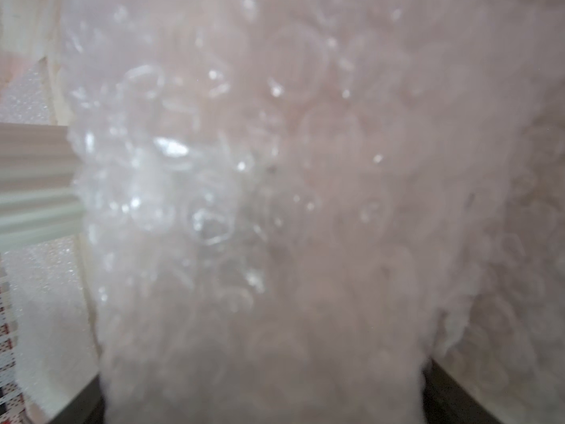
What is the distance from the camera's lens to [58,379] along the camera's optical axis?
34.7 centimetres

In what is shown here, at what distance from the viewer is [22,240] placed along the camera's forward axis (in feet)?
0.399

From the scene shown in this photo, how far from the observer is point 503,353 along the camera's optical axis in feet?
0.298

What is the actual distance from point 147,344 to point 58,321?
1.094 ft

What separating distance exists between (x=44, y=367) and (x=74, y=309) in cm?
18.0

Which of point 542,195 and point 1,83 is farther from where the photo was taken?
point 1,83

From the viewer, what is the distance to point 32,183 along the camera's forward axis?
0.379 ft

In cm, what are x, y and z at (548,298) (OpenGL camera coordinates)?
(7.6, -2.3, -8.3)

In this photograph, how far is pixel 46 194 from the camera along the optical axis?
0.397 feet

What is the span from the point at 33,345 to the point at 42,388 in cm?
6.1

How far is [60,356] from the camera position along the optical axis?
1.078ft

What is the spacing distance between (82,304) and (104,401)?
26.7 centimetres

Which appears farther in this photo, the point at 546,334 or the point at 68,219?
the point at 68,219

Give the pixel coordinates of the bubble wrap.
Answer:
[256,210]

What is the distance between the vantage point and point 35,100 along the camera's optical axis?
259mm

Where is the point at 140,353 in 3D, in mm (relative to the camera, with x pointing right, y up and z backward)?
(-46, -42, -85)

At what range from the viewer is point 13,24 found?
26.4 centimetres

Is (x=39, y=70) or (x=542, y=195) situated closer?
(x=542, y=195)
